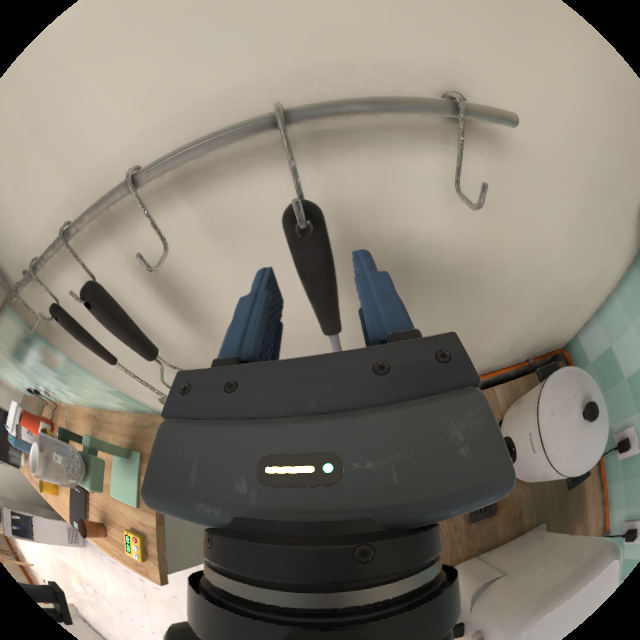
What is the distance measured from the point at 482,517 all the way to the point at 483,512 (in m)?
0.013

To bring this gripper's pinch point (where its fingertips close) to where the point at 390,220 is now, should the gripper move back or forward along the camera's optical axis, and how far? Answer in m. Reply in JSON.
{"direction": "forward", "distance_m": 0.040}

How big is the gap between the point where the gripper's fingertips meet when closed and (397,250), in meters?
0.109

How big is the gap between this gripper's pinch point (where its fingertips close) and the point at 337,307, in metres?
0.040

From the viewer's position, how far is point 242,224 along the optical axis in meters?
0.185

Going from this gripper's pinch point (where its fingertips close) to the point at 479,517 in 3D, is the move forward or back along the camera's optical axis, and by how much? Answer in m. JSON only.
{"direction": "forward", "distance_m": 0.185}

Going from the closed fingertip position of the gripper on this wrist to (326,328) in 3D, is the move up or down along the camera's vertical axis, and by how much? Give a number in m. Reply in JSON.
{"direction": "down", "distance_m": 0.034}

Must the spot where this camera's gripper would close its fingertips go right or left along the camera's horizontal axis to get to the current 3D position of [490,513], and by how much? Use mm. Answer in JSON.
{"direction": "right", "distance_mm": 401}

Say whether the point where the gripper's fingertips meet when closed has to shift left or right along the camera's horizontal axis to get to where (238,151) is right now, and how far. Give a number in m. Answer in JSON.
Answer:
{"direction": "left", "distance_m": 0.055}

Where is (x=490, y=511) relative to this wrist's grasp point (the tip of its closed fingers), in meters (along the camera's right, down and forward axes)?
(0.401, 0.475, 0.184)

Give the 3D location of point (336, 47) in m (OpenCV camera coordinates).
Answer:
(0.010, -0.167, 0.079)

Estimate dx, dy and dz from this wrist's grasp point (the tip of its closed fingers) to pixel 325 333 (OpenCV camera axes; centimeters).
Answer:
(0.7, 3.9, 5.7)

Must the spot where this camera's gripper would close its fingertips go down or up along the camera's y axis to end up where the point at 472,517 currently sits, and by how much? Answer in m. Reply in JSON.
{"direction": "down", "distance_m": 0.481}

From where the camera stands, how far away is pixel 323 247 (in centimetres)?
13.7

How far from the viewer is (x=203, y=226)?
181mm

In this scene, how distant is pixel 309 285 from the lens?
0.159 meters

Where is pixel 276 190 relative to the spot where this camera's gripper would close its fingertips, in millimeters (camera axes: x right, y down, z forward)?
(-30, -71, 13)

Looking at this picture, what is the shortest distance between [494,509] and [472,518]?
0.061m

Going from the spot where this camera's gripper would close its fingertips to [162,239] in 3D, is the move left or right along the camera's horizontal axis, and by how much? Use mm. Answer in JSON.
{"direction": "left", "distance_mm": 106}

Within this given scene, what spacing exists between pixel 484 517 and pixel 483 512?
0.56 inches
